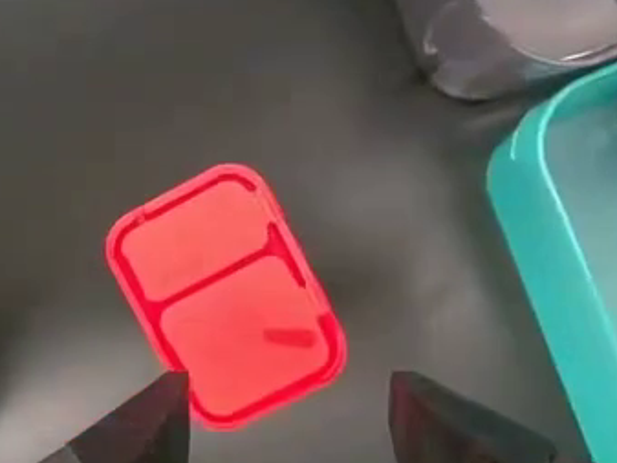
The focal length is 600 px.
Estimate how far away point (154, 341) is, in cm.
16.1
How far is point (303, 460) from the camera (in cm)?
24.7
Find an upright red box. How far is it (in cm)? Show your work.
Position in the image: (224, 295)
Edges: (170, 191), (283, 404)
Apparent size = sqrt((283 - 170)^2 + (404 - 191)^2) = 241 px
Real size: about 6.5 cm
Depth = focal length * real size / apparent size = 600 * 6.5 / 241 = 16.2 cm
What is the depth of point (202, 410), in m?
0.161
